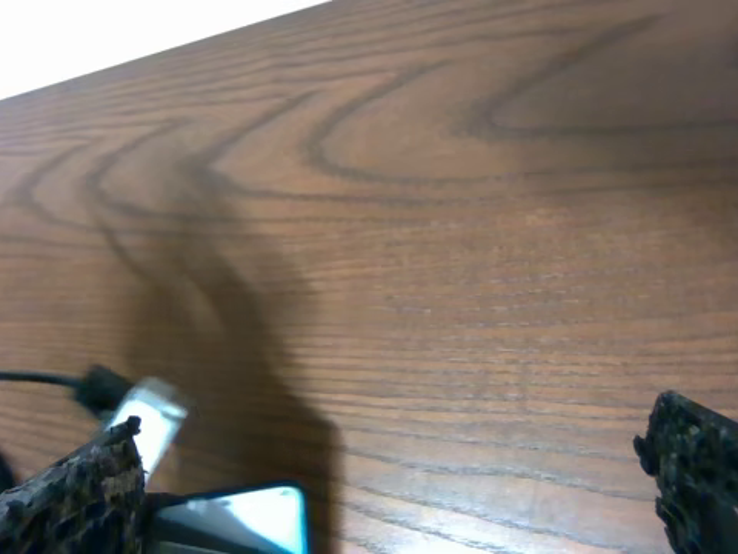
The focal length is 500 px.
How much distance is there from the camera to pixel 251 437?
31.5 cm

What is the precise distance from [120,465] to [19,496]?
22 mm

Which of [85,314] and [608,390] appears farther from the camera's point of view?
[85,314]

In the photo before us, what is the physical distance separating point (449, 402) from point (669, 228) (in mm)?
142

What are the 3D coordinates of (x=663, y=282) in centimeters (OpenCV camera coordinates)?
(14.3, 0.3, 23.9)

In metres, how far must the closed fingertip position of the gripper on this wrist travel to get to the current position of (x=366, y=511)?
0.209

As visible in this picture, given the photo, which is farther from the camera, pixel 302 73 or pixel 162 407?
pixel 302 73

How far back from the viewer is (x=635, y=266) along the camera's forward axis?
0.802 ft

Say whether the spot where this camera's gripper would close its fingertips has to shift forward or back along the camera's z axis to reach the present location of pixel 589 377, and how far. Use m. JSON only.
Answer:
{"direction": "forward", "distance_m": 0.151}

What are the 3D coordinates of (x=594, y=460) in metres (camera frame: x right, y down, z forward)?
(0.110, 0.090, 0.240)

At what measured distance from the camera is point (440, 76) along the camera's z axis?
298 mm

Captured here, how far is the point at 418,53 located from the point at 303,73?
0.081m

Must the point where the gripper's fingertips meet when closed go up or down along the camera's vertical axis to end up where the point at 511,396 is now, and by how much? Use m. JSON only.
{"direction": "down", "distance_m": 0.028}

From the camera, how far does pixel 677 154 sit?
24.4cm

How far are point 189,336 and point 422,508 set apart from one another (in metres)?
0.189

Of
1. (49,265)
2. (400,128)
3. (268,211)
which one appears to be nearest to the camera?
(400,128)

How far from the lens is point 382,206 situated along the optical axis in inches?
11.87

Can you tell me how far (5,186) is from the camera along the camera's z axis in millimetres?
446

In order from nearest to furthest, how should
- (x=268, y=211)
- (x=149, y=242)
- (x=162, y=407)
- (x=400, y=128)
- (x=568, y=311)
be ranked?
(x=162, y=407)
(x=568, y=311)
(x=400, y=128)
(x=268, y=211)
(x=149, y=242)

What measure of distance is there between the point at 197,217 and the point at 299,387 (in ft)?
0.469

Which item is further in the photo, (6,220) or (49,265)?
(6,220)

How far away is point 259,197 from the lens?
336 mm

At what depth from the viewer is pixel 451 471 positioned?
0.265 metres

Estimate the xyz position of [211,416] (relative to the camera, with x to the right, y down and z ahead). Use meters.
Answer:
(-0.103, 0.091, 0.328)

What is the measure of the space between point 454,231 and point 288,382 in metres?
0.137

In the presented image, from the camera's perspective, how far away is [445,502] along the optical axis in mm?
264

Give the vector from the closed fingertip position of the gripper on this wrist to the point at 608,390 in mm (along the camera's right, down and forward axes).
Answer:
(116, 21, 147)
